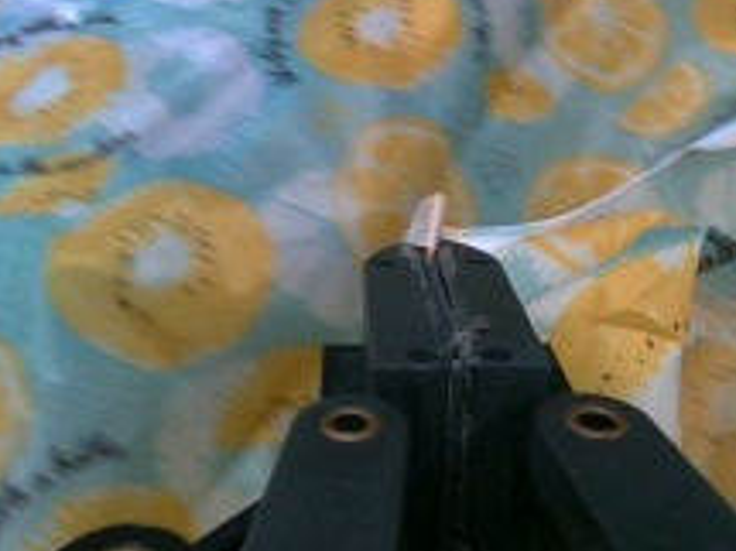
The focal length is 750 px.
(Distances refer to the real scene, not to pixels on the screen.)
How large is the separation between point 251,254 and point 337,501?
0.119 metres

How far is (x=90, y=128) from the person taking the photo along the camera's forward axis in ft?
0.640

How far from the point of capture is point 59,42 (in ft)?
0.708

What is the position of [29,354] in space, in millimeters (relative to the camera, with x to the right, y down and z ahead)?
(-75, 17, 164)

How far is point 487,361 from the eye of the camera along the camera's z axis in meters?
0.081

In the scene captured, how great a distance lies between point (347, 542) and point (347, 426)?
0.72 inches

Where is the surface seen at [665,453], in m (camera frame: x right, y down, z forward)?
(0.027, 0.016, 0.068)

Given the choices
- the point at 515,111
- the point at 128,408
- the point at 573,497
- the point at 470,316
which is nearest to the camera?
the point at 573,497

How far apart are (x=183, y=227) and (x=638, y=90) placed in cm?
14.9

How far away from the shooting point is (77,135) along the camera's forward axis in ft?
0.637

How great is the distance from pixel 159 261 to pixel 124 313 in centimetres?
1.4

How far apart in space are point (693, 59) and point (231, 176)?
0.153 metres

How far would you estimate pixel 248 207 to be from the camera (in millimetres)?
181

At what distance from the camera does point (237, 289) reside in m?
0.172

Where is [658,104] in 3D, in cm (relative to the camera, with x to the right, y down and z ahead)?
(9.0, -5.3, 22.9)

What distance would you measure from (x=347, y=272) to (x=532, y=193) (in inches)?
2.68

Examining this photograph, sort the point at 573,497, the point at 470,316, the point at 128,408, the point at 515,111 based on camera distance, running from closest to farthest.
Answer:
the point at 573,497
the point at 470,316
the point at 128,408
the point at 515,111

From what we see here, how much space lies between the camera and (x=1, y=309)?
16.9 centimetres

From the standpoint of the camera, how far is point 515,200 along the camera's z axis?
0.215 m

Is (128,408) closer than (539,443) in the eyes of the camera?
No

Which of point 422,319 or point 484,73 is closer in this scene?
point 422,319

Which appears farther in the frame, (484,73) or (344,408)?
(484,73)

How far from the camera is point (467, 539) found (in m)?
0.084
